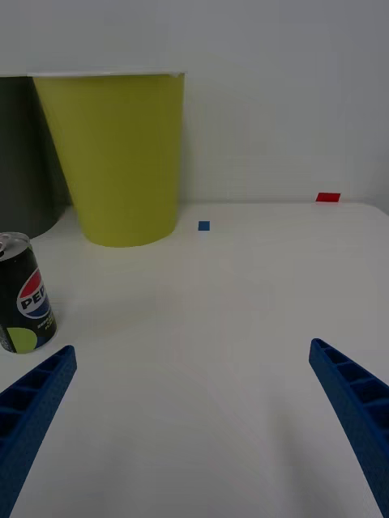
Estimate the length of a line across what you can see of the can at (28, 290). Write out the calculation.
True size ≈ 10.8 cm
Opposite edges: (28, 239), (28, 352)
Size in pixels = 352 - 239 = 113 px
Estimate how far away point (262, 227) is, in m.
0.536
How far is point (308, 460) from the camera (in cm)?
21.7
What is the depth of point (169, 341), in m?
0.313
